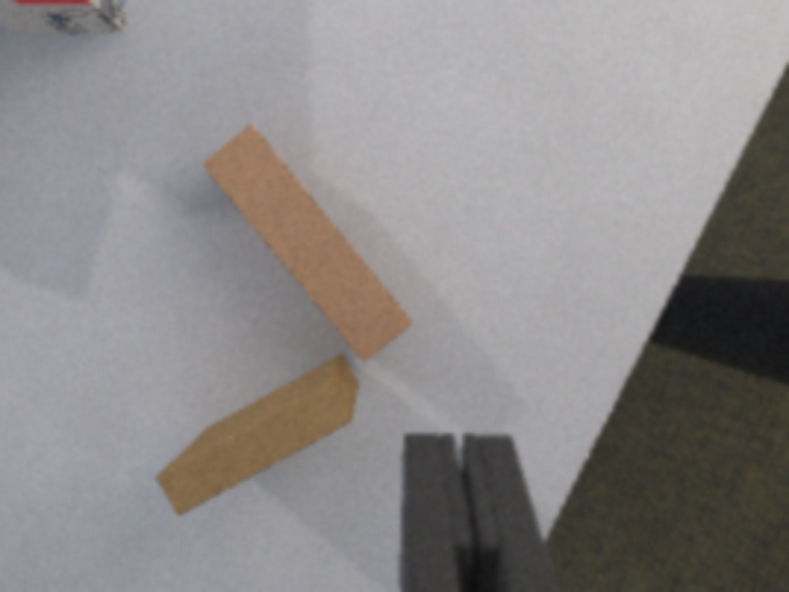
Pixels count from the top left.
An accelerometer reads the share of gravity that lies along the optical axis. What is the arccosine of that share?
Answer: 3°.
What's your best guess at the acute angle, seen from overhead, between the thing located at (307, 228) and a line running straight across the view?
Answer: 51°.
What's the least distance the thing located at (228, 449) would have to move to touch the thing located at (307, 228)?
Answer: 10 mm.
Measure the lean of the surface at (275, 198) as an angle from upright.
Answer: 90°.
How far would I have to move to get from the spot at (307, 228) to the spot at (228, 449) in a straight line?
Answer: 126 mm.
